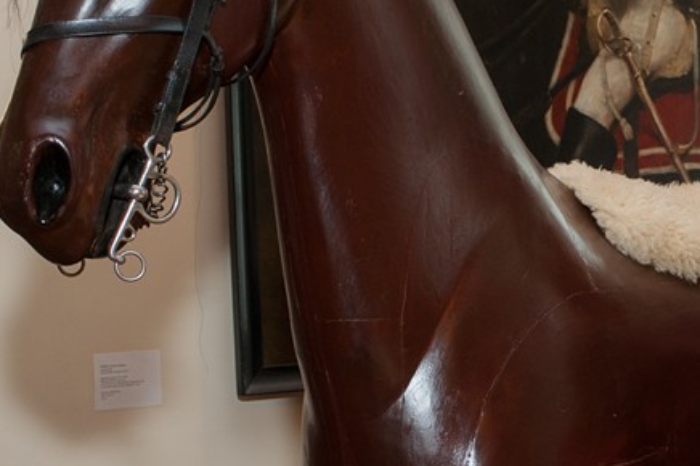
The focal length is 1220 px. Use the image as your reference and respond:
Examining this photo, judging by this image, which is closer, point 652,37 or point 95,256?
point 95,256

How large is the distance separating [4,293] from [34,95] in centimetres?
130

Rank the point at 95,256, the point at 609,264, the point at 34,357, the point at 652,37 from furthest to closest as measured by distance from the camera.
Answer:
the point at 652,37, the point at 34,357, the point at 609,264, the point at 95,256

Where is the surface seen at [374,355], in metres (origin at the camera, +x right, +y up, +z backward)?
(0.03, -0.15, -1.52)

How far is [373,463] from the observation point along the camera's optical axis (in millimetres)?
1533

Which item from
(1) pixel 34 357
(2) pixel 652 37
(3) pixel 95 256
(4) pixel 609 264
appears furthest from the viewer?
(2) pixel 652 37

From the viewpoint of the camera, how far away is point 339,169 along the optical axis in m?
1.53

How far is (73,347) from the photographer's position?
2633 millimetres

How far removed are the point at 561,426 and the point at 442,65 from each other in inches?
19.5

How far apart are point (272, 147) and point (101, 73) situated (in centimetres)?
26

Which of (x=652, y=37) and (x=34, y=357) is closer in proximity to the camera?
(x=34, y=357)

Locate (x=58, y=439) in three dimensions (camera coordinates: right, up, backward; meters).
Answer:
(-0.59, -0.43, -2.62)

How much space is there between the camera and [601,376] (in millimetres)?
1641

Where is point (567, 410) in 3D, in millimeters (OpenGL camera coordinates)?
(287, -235, -1589)

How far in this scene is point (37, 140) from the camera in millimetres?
1358

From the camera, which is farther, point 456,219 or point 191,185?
point 191,185

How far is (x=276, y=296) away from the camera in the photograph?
2.77 metres

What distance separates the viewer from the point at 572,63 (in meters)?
3.18

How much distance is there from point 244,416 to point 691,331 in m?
1.28

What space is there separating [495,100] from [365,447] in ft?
1.65

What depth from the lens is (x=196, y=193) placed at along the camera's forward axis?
275 cm

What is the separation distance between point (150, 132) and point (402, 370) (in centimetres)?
42

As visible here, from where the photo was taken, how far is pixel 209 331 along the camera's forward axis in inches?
109
